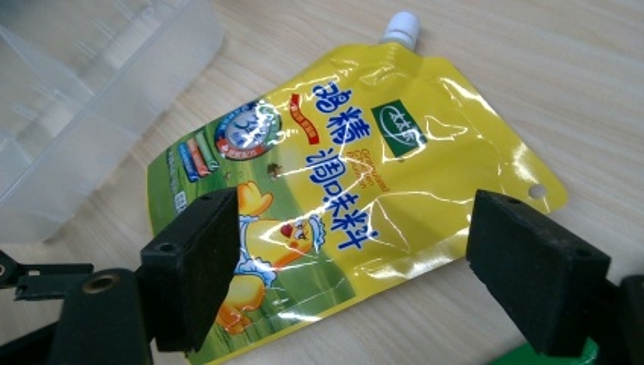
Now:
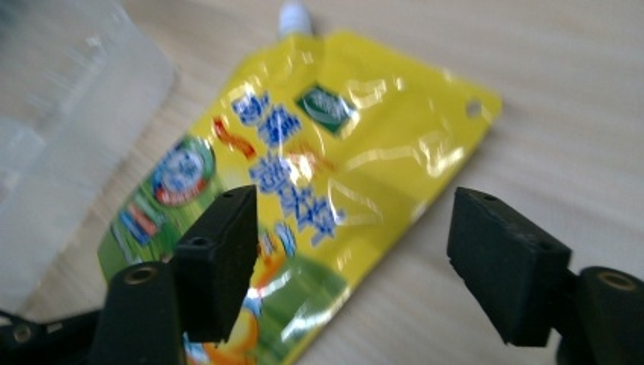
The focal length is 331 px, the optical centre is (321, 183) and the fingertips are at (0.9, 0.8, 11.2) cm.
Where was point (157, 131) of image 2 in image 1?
[201, 88]
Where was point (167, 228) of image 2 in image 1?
[216, 175]
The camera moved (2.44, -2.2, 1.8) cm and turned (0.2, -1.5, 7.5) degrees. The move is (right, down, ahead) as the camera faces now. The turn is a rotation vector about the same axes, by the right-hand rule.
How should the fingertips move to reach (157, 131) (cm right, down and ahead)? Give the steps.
In image 1: (201, 88)
Lens distortion: small
Without the rotation = (201, 88) rotated by (-0.2, 1.5, -7.5) degrees = (200, 106)
Shift in x = 200 - 157 = 43 px
Pixels from centre = 200 - 321 = -121 px
Depth = (focal length × move right - pixels from centre × move ahead) / shift = (331 × 2.44 - (-121) × 1.8) / 43 = (807.64 - (-217.8)) / 43 = 1025.44 / 43 = 23.8 cm
Right of the camera = (x - centre x) × depth / focal length = (157 - 321) × 23.8 / 331 = -11.8 cm
Down from the camera = (y - centre y) × depth / focal length = (131 - 183) × 23.8 / 331 = -3.7 cm
From the fingertips = (right, down, depth) - fingertips = (-11.8, -3.7, 23.8) - (0.9, 0.8, 11.2) = (-12.7, -4.5, 12.6) cm
Is that point where the fingertips would close? no
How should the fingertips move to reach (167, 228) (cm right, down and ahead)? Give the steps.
In image 1: (216, 175)
Lens distortion: small
Without the rotation = (216, 175) rotated by (-0.2, 1.5, -7.5) degrees = (225, 189)
Shift in x = 225 - 167 = 58 px
Pixels from centre = 225 - 321 = -96 px
Depth = (focal length × move right - pixels from centre × move ahead) / shift = (331 × 2.44 - (-96) × 1.8) / 58 = (807.64 - (-172.8)) / 58 = 980.44 / 58 = 16.9 cm
Right of the camera = (x - centre x) × depth / focal length = (167 - 321) × 16.9 / 331 = -7.9 cm
Down from the camera = (y - centre y) × depth / focal length = (228 - 183) × 16.9 / 331 = 2.3 cm
From the fingertips = (right, down, depth) - fingertips = (-7.9, 2.3, 16.9) - (0.9, 0.8, 11.2) = (-8.8, 1.5, 5.7) cm
Is that point where the fingertips would close? no
